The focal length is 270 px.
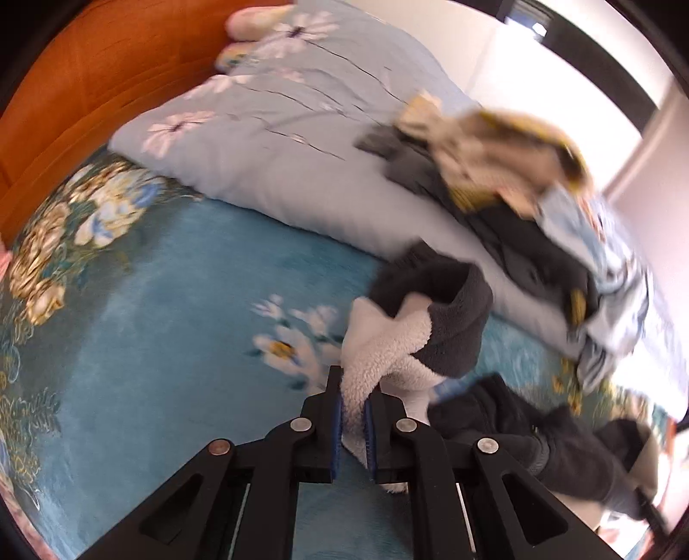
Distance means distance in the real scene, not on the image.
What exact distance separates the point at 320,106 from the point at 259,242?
1.151 feet

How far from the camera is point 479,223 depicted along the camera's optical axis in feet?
1.009

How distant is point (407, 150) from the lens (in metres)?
0.333

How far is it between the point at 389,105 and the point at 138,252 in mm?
632

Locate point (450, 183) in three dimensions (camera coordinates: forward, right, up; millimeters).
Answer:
(290, 127, 149)

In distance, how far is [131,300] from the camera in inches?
9.49

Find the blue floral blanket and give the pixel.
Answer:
(172, 323)

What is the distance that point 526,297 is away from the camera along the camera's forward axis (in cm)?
29.3

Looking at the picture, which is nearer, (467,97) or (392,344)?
(392,344)

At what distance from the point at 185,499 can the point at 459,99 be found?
1134 millimetres

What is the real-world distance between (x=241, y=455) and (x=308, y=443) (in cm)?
2.1

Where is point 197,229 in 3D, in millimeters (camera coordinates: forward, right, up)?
(305, -202, 99)

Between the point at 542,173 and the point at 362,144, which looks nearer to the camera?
the point at 542,173

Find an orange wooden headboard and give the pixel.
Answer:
[86, 86]

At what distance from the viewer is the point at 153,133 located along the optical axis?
290 mm

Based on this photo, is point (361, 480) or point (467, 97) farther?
point (467, 97)

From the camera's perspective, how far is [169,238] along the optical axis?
0.291 m

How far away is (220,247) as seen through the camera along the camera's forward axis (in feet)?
0.979

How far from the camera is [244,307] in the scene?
0.270 meters
